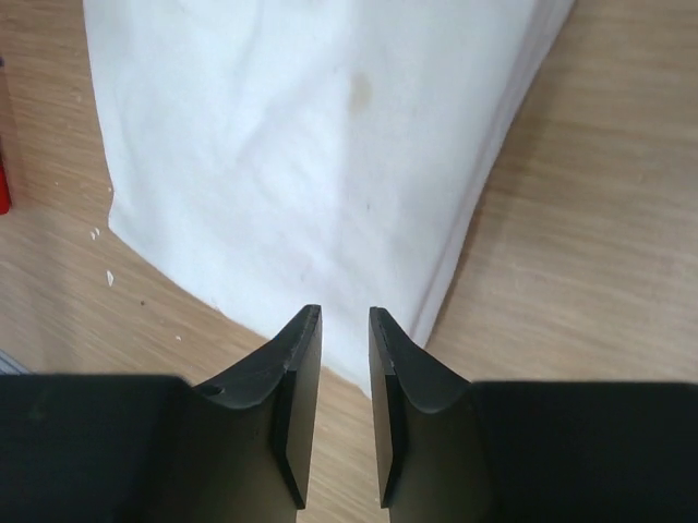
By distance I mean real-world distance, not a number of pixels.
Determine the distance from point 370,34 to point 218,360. 27.2 centimetres
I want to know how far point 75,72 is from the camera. 32.2 centimetres
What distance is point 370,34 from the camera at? 17.2 centimetres
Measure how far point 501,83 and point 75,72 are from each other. 32.1 centimetres
